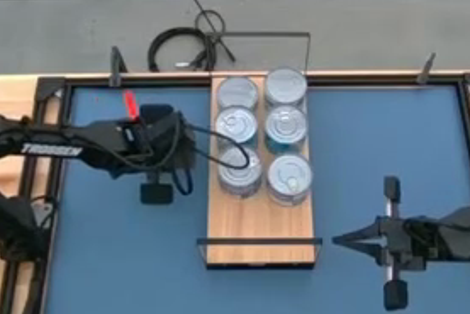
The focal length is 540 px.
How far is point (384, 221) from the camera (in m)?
0.76
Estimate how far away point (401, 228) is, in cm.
69.7
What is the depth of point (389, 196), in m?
0.76
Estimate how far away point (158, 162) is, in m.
0.96
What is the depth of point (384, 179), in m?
0.77
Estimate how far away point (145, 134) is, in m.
0.89
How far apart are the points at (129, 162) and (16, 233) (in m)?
0.24
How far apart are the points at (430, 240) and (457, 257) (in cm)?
4.2
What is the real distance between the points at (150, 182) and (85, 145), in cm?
24.2
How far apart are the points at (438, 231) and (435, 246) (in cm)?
2.2
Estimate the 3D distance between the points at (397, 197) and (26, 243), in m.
0.63
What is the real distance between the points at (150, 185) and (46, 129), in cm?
28.3
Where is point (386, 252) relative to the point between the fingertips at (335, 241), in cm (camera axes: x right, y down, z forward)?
6.6, 0.9, -3.8
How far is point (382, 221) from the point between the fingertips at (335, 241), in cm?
7.9
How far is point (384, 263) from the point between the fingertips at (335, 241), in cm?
7.9
